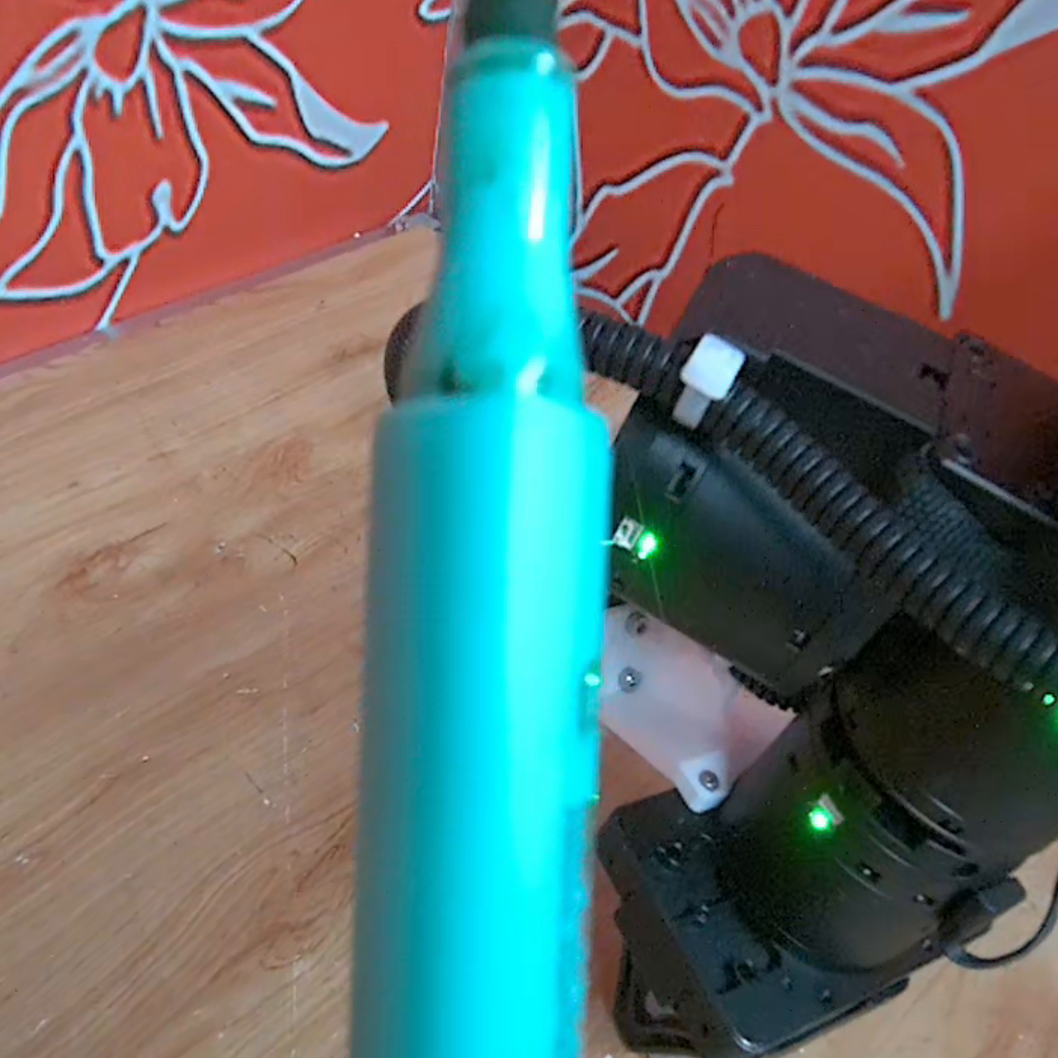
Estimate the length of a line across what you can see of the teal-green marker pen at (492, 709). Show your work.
Real size ≈ 1.4 cm
Endpoints: (361, 705), (598, 714)
Apparent size = √((598 - 361)² + (714 - 705)²) = 237 px
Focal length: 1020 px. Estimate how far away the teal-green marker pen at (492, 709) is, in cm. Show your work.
Distance from the camera = focal length · real size / apparent size = 1020 · 1.4 / 237 = 6.0 cm
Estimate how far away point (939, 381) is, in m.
0.187
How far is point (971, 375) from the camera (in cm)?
18.9
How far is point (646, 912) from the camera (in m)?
0.262
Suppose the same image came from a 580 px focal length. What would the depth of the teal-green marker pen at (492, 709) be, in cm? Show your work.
Distance from the camera = focal length · real size / apparent size = 580 · 1.4 / 237 = 3.4 cm
